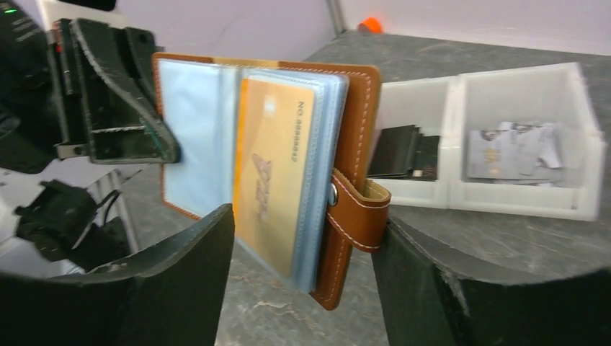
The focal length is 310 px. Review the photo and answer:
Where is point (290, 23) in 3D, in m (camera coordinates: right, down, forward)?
(-0.036, -0.409, 0.843)

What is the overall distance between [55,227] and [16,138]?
0.535 feet

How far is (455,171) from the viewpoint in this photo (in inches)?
12.77

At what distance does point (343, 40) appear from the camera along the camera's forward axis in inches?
32.39

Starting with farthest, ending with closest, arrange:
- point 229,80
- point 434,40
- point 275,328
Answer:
point 434,40, point 275,328, point 229,80

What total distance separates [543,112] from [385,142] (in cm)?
19.8

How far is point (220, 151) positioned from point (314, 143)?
6.8cm

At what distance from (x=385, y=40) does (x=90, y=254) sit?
728 millimetres

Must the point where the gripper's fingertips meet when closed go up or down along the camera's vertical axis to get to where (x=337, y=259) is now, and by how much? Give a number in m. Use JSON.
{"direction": "down", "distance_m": 0.019}

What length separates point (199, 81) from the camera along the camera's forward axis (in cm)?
16.8

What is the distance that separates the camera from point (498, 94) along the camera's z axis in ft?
1.29

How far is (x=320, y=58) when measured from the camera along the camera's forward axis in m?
0.79

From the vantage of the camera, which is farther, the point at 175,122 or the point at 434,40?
the point at 434,40

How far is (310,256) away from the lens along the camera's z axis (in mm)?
132

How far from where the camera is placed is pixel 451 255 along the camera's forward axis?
0.280ft

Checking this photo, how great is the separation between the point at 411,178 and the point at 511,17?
0.39 metres

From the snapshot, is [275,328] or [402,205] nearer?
[275,328]

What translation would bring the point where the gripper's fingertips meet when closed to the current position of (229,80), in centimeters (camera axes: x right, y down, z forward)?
(-3.5, -6.3, 0.5)

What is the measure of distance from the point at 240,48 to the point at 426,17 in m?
0.45

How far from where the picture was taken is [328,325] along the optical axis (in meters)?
0.32

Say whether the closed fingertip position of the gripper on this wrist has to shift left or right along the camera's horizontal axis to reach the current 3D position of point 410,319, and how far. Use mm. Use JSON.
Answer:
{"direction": "right", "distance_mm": 33}

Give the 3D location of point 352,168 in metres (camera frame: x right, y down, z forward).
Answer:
(0.019, -0.002, 0.119)

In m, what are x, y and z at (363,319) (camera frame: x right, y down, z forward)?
(0.059, 0.145, 0.309)

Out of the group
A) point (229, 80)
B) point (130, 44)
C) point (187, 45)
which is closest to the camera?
point (229, 80)

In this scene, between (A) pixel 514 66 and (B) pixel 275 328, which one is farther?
(A) pixel 514 66

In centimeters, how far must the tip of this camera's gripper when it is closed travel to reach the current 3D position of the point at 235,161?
4.3

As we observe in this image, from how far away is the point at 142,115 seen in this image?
200 mm
